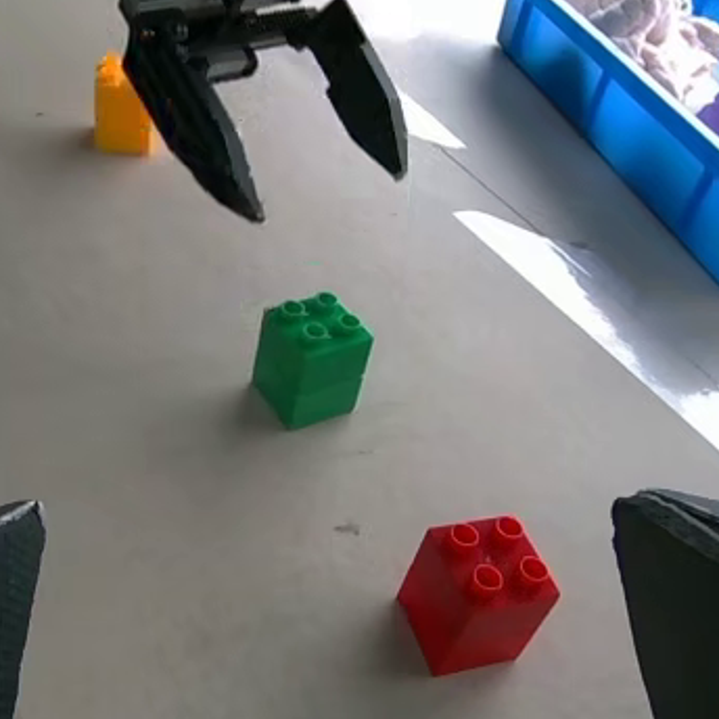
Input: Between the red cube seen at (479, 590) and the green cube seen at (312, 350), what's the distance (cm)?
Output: About 10.3 centimetres.
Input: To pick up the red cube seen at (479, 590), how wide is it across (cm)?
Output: About 4.3 centimetres.
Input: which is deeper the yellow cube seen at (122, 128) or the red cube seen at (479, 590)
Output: The yellow cube.
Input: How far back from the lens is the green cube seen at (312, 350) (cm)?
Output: About 28.3 centimetres.
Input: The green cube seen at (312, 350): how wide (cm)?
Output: About 3.9 centimetres.
